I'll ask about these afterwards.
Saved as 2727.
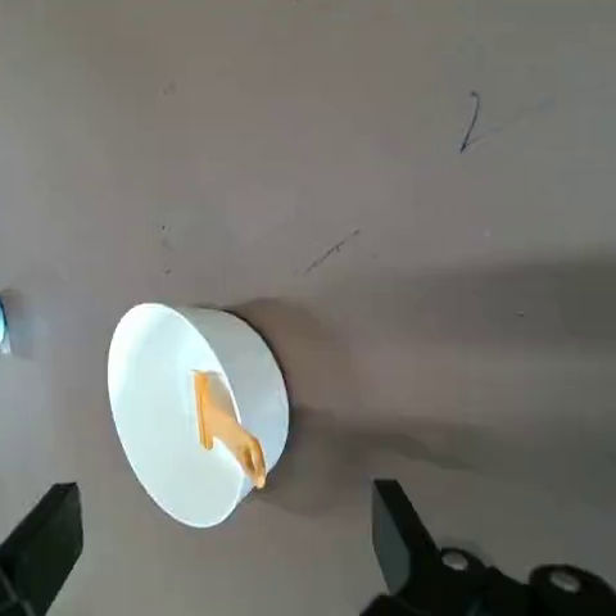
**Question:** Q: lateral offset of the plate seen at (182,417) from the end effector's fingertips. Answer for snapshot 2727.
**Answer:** left: 0.039 m

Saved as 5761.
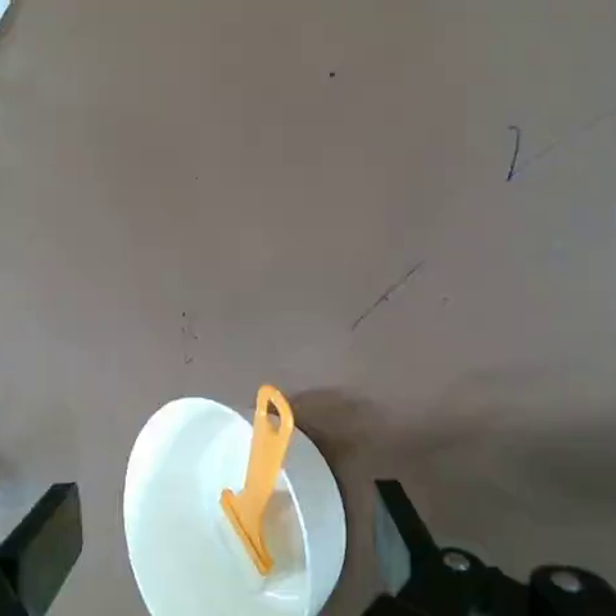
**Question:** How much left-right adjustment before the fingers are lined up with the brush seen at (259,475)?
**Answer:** right: 0.009 m

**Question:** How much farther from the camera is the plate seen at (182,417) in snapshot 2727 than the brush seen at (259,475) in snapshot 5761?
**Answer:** 0.105 m

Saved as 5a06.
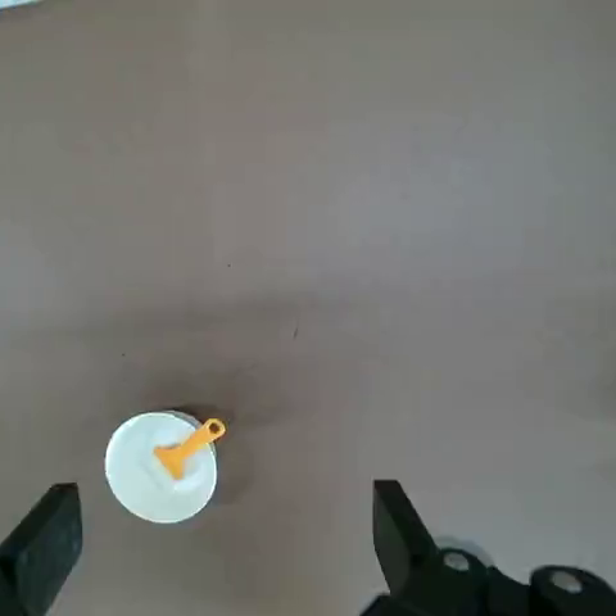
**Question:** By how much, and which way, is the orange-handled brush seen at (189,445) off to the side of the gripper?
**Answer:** left: 0.064 m

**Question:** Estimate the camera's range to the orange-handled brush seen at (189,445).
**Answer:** 0.511 m

